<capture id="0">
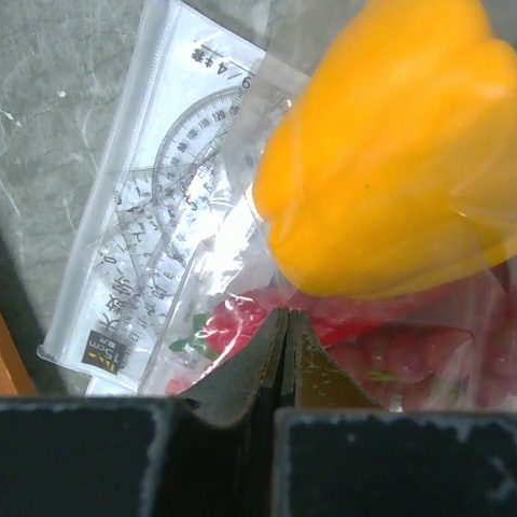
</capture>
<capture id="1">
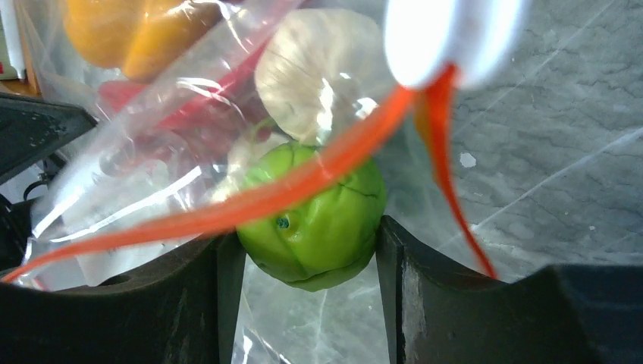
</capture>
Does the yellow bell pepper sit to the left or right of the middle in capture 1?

left

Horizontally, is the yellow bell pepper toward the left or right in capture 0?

right

